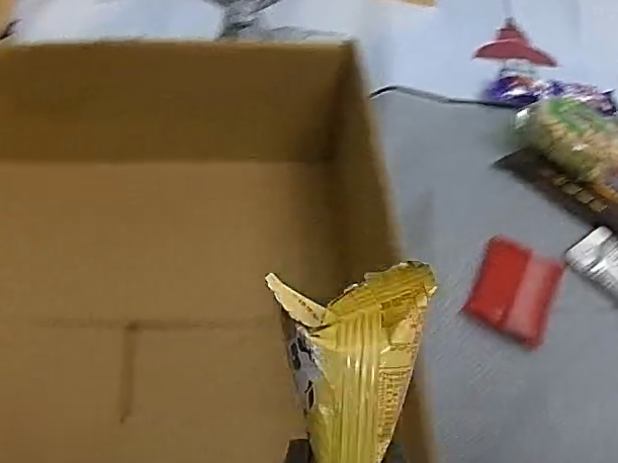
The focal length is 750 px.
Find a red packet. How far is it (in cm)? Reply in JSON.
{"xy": [513, 292], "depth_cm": 49.5}
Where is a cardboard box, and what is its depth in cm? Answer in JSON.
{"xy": [47, 315], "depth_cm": 42.4}
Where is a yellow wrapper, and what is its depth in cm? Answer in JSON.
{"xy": [350, 348], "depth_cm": 13.1}
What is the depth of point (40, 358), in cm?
40.7
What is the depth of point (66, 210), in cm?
47.2
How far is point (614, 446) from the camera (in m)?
0.437
